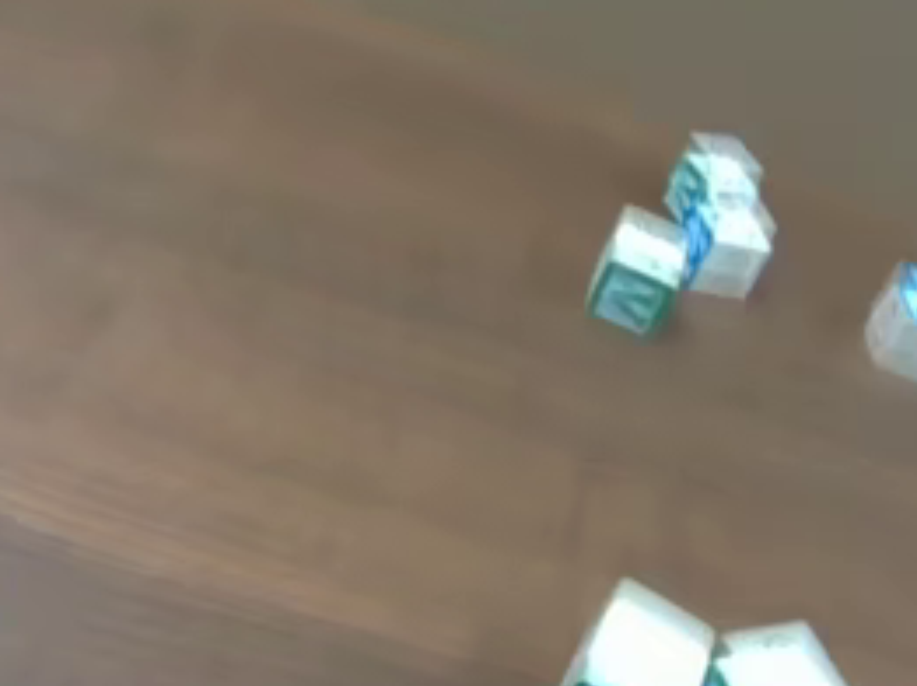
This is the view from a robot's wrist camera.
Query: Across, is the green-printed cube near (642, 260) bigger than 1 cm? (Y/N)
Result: Y.
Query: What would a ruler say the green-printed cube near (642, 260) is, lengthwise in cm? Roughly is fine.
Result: 5 cm.
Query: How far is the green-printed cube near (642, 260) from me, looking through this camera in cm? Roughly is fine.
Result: 45 cm.
